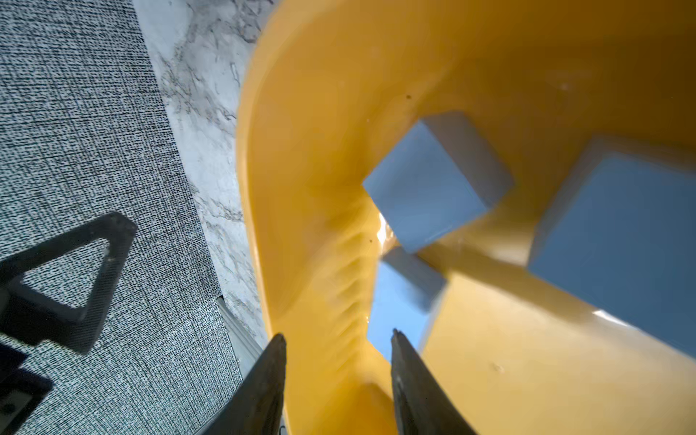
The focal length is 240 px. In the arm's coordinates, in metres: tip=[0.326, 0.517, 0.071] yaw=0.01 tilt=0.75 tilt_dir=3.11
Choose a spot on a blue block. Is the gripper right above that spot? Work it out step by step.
Blue block: pixel (409, 284)
Going straight down, the gripper lands at: (386, 302)
Error right in the picture ≈ 0.010 m
Error up in the picture ≈ 0.015 m
Picture right, in the arm's axes = (cos(yaw), sin(yaw)) = (cos(0.01), sin(0.01)) = (1.000, 0.010)
Picture up, in the arm's axes = (-sin(yaw), cos(yaw)) = (-0.010, 1.000)
Move = error right × picture right + error up × picture up = 0.010 × (1.000, 0.010) + 0.015 × (-0.010, 1.000) = (0.010, 0.015) m
Target = tip + move = (0.326, 0.517) + (0.010, 0.015) = (0.336, 0.532) m
Length of the move = √(0.010² + 0.015²) = 0.018 m
Lined up (within 0.02 m)? 0.018 < 0.02, so yes
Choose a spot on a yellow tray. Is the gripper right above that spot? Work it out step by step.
Yellow tray: pixel (554, 71)
Going straight down, the gripper lands at: (386, 302)
Error right in the picture ≈ 0.036 m
Error up in the picture ≈ 0.091 m
Picture right, in the arm's axes = (cos(yaw), sin(yaw)) = (cos(0.01), sin(0.01)) = (1.000, 0.010)
Picture up, in the arm's axes = (-sin(yaw), cos(yaw)) = (-0.010, 1.000)
Move = error right × picture right + error up × picture up = 0.036 × (1.000, 0.010) + 0.091 × (-0.010, 1.000) = (0.035, 0.091) m
Target = tip + move = (0.326, 0.517) + (0.035, 0.091) = (0.361, 0.608) m
Length of the move = √(0.035² + 0.091²) = 0.097 m
Lined up (within 0.02 m)? 0.097 ≥ 0.02, so no
